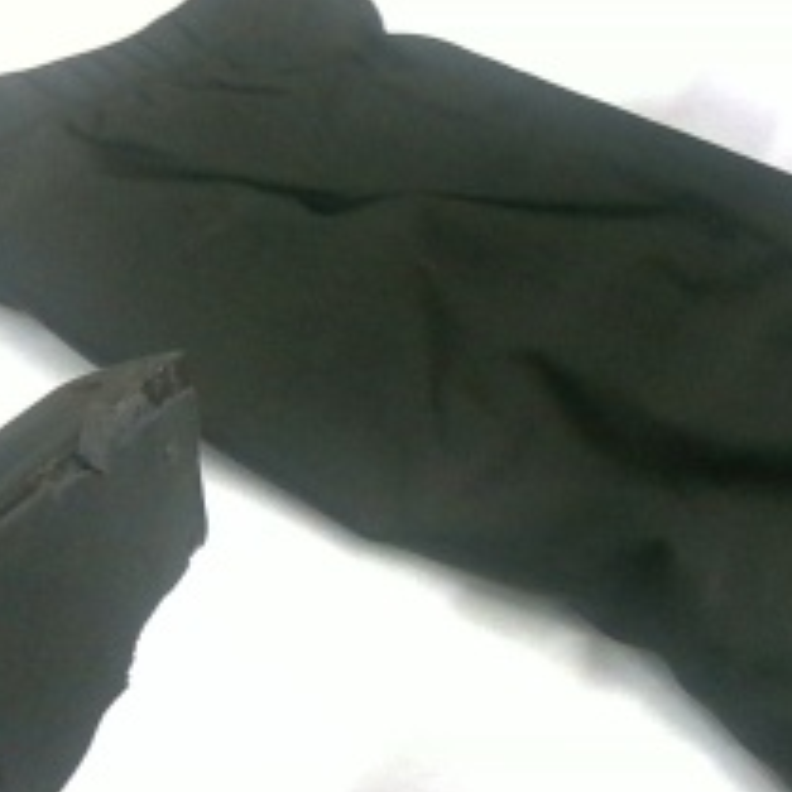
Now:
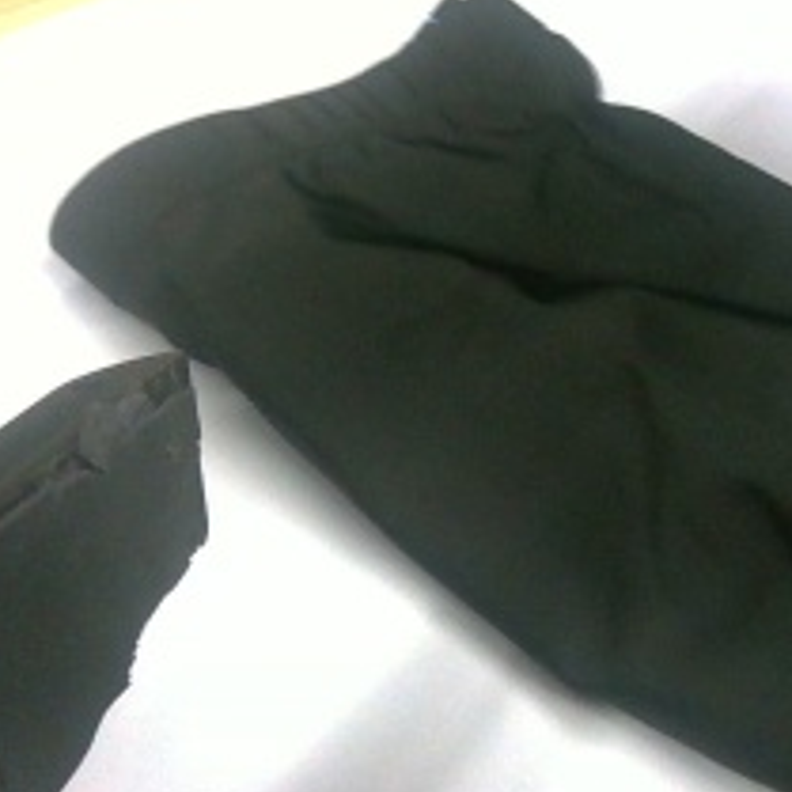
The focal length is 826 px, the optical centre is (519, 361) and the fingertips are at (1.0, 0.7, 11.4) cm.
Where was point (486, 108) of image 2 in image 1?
[270, 48]
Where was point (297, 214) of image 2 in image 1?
[80, 160]
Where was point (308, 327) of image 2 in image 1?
[101, 261]
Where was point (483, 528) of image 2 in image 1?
[279, 417]
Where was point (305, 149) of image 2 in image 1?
[86, 101]
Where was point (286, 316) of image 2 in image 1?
[78, 253]
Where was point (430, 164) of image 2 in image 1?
[213, 104]
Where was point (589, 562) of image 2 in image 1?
[379, 434]
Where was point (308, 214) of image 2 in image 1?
[92, 159]
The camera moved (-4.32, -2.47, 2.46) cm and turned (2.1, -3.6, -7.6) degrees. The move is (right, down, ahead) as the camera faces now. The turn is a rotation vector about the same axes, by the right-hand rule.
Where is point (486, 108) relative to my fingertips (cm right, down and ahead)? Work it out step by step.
Match in image 1: (270, 48)
Lens distortion: small
Without the rotation = (270, 48) rotated by (-2.1, 3.6, 7.6) degrees = (368, 61)
Parallax in x = 368 − 486 = -118 px
Pixels from centre = 368 − 519 = -151 px
Depth = (focal length × move right − pixels from centre × move ahead) / parallax = (826 × (-4.32) − (-151) × 2.46) / (-118) = (-3568.32 − (-371.46)) / (-118) = -3196.86 / (-118) = 27.1 cm
Right of the camera = (x − centre x) × depth / focal length = (486 − 519) × 27.1 / 826 = -1.1 cm
Down from the camera = (y − centre y) × depth / focal length = (108 − 361) × 27.1 / 826 = -8.3 cm
From the fingertips = (right, down, depth) − fingertips = (-1.1, -8.3, 27.1) − (1.0, 0.7, 11.4) = (-2.1, -9.0, 15.7) cm
Would closing now pinch that exact spot? no
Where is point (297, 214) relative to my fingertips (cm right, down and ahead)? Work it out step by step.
Match in image 1: (80, 160)
Lens distortion: small
Without the rotation = (80, 160) rotated by (-2.1, 3.6, 7.6) degrees = (175, 147)
Parallax in x = 175 − 297 = -122 px
Pixels from centre = 175 − 519 = -344 px
Depth = (focal length × move right − pixels from centre × move ahead) / parallax = (826 × (-4.32) − (-344) × 2.46) / (-122) = (-3568.32 − (-846.24)) / (-122) = -2722.08 / (-122) = 22.3 cm
Right of the camera = (x − centre x) × depth / focal length = (297 − 519) × 22.3 / 826 = -6.0 cm
Down from the camera = (y − centre y) × depth / focal length = (214 − 361) × 22.3 / 826 = -4.0 cm
From the fingertips = (right, down, depth) − fingertips = (-6.0, -4.0, 22.3) − (1.0, 0.7, 11.4) = (-7.0, -4.7, 10.9) cm
Would closing now pinch that exact spot? no
